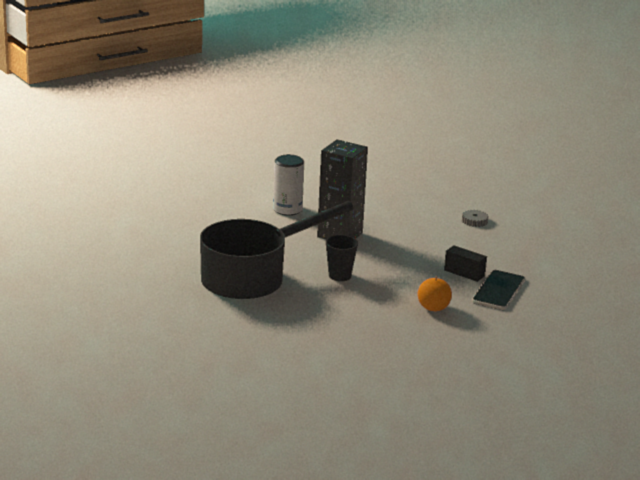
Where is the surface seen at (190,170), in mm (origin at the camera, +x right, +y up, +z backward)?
(-302, 162, -3485)

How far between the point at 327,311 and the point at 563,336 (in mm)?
457

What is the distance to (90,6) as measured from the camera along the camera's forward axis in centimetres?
391.5

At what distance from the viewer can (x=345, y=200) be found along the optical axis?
10.266ft

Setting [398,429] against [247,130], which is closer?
[398,429]

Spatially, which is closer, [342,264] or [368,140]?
[342,264]

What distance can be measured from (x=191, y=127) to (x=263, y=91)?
0.318 m

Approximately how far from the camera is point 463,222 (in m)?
3.294

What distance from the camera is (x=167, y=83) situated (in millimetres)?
3985

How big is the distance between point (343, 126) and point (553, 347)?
112.8 cm

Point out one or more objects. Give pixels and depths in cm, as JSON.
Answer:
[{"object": "cup", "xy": [341, 256], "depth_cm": 299.1}, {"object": "pot", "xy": [250, 242], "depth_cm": 306.8}]

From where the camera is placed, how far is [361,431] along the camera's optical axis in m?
2.545

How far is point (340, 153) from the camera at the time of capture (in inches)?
121.95

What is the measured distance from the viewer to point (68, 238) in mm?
3147

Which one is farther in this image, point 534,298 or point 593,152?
point 593,152

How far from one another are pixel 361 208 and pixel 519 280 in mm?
379

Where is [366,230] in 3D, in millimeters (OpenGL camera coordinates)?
(101, 21, -3241)

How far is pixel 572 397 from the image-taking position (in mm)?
2670
